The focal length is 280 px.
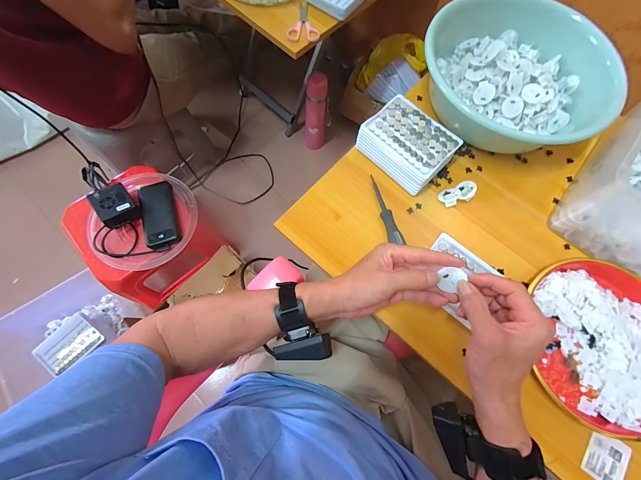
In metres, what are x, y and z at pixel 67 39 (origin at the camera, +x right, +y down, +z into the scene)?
(-0.451, -0.357, 0.505)

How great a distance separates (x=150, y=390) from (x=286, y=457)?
0.15m

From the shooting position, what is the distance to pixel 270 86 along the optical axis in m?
0.96

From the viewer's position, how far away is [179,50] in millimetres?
653

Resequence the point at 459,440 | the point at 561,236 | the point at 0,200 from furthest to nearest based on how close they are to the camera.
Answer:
the point at 0,200, the point at 561,236, the point at 459,440

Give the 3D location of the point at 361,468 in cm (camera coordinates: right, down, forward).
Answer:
(4.2, 23.7, 29.3)

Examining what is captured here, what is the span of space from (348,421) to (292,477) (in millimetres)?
93

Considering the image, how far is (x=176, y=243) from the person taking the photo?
605mm

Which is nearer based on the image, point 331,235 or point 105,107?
point 331,235

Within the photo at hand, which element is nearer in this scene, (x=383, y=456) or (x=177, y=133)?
(x=383, y=456)

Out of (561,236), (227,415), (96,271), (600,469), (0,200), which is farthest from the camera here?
(0,200)

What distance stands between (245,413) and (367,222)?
0.30 m

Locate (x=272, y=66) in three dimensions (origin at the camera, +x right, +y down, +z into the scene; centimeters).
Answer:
(-15.4, -56.2, 91.8)

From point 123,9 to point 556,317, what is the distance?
77.3 cm

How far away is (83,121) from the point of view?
2.132 feet

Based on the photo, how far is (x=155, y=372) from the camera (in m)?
0.29

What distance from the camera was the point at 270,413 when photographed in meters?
0.32

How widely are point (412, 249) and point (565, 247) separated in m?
0.28

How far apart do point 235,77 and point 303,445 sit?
1.03 m

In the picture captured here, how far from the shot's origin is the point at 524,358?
27.1 cm

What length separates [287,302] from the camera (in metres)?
0.33

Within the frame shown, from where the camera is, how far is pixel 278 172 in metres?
0.97

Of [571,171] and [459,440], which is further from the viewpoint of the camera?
[571,171]
